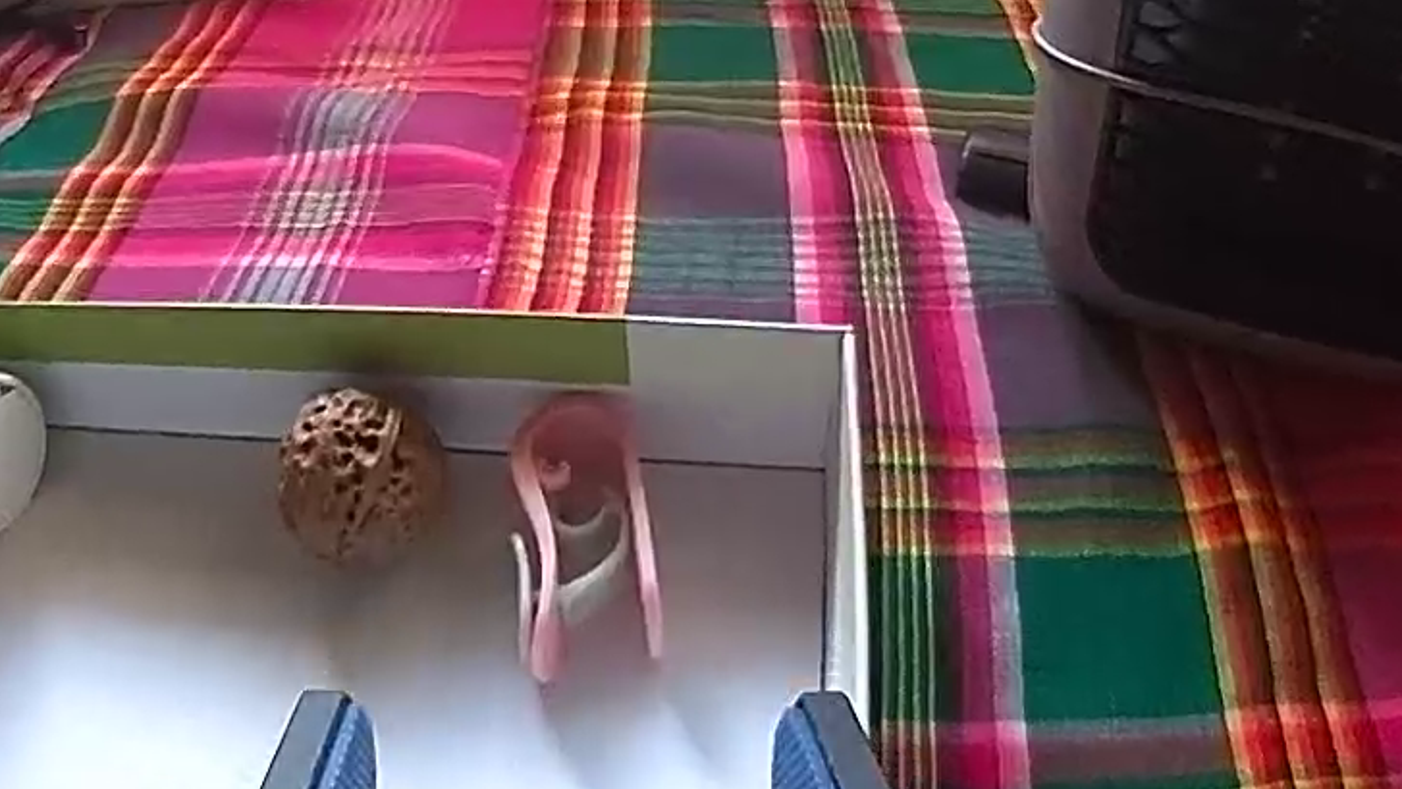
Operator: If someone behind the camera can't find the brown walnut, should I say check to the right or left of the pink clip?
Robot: Left.
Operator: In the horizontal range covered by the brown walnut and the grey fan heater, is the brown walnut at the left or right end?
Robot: Left.
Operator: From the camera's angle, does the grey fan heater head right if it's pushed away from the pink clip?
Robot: Yes.
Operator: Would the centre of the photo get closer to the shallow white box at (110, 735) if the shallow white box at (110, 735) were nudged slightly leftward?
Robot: No.
